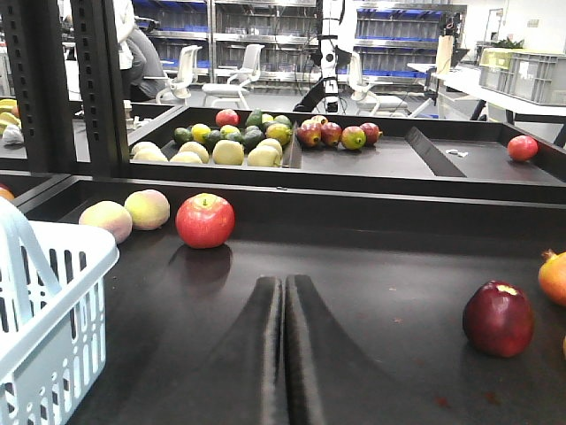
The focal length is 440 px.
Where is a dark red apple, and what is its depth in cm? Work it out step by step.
Location: (372, 132)
Endpoints: (369, 122), (374, 143)
Apparent size = √((374 − 369)² + (143 − 122)²) = 22 px
Physical size ≈ 7.3 cm
Depth = focal length × physical size ÷ apparent size = 440 × 7.3 ÷ 22 = 146.0 cm
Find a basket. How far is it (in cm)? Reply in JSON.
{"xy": [40, 266], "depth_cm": 33.0}
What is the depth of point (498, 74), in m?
2.369
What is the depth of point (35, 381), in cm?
34.4
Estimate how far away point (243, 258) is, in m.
0.729
